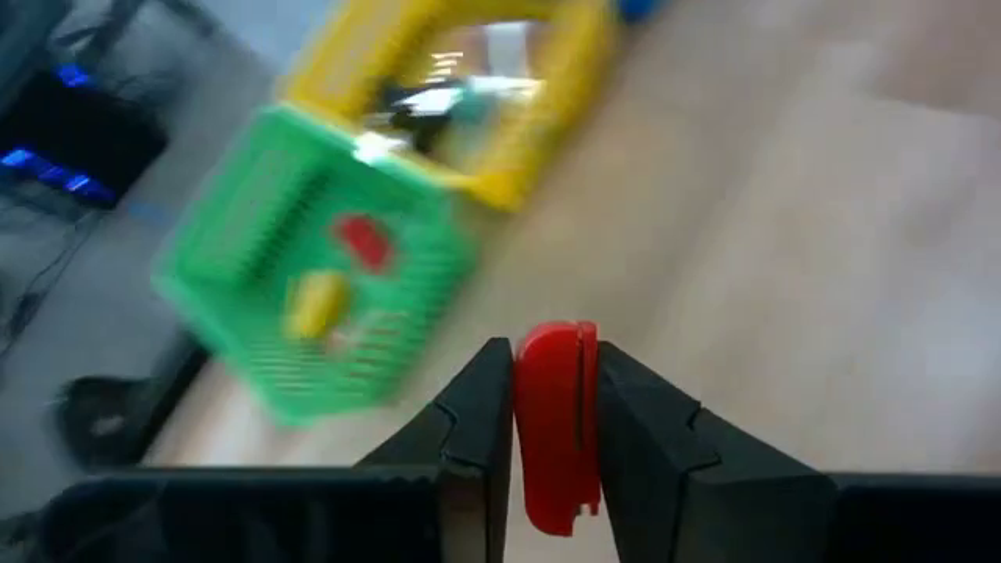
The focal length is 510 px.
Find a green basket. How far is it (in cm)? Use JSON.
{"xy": [293, 180], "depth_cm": 30.0}
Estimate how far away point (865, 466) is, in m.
0.161
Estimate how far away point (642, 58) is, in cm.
25.3
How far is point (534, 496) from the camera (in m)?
0.100
